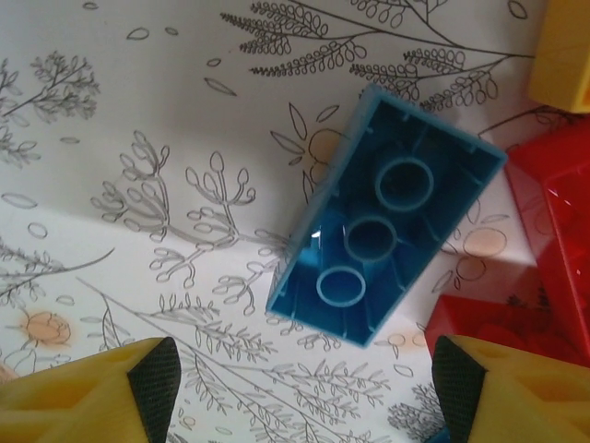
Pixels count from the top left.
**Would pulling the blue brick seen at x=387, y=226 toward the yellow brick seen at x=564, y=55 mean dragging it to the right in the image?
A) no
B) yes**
B) yes

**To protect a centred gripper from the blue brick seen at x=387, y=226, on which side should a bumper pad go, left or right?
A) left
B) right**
B) right

